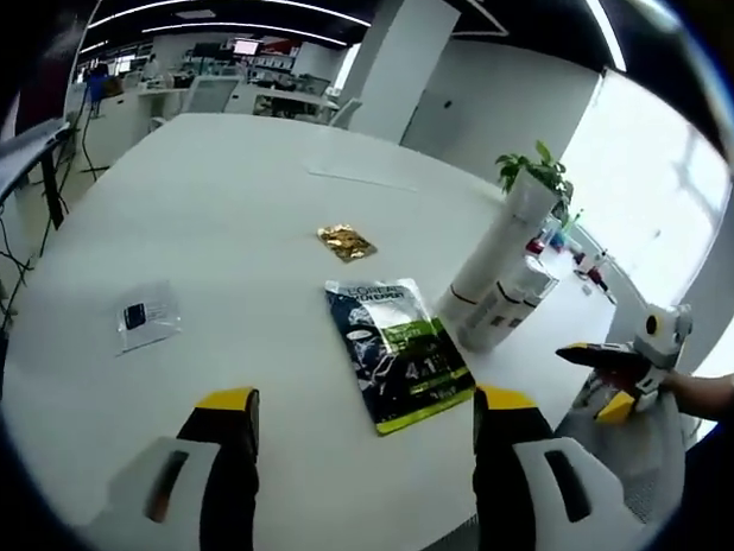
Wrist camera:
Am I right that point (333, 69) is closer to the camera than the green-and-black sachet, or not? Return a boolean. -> False
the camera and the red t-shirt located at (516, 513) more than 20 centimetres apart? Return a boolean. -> I can't find the red t-shirt in this picture.
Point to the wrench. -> No wrench in view, so I can't say.
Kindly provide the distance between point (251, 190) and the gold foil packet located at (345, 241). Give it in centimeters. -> 17.8 centimetres or so.
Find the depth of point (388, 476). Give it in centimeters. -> Depth: 14.0 centimetres.
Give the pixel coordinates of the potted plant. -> (535, 170)
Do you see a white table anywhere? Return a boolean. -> True
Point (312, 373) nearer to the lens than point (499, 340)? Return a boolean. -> True
